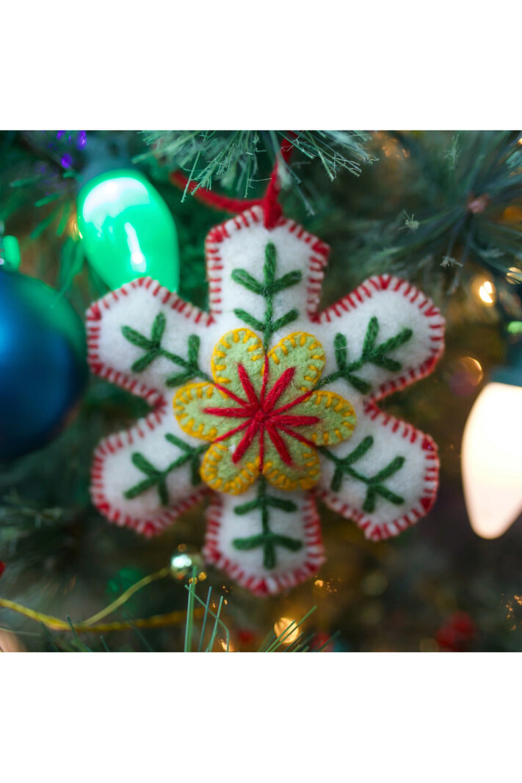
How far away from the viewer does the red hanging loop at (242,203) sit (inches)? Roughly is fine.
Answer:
approx. 7 inches
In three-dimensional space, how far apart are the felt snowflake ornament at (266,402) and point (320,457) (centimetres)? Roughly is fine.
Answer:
approx. 2 centimetres
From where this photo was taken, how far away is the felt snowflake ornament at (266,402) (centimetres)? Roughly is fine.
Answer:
approx. 18 centimetres
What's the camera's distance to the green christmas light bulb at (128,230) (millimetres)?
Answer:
approx. 188 millimetres
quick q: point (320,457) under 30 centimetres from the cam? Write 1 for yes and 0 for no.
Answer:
1
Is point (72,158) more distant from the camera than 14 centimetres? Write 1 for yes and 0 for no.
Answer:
1
